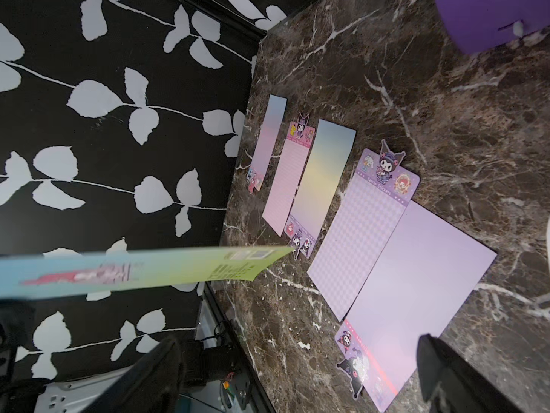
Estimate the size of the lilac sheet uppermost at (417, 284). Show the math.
Actual span ≈ 20.1 cm
Edge pixels: (359, 375), (454, 227)
Span in the image = √((454 - 359)² + (375 - 227)²) = 176 px
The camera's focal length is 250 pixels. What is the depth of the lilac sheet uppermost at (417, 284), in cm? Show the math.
Distance from the camera = focal length × actual span / span in the image = 250 × 20.1 / 176 = 28.6 cm
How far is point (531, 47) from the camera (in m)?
0.22
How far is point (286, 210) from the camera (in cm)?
49.8
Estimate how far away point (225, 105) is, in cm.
77.2
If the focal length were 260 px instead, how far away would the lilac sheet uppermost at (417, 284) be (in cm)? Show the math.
Distance from the camera = focal length × actual span / span in the image = 260 × 20.1 / 176 = 29.7 cm
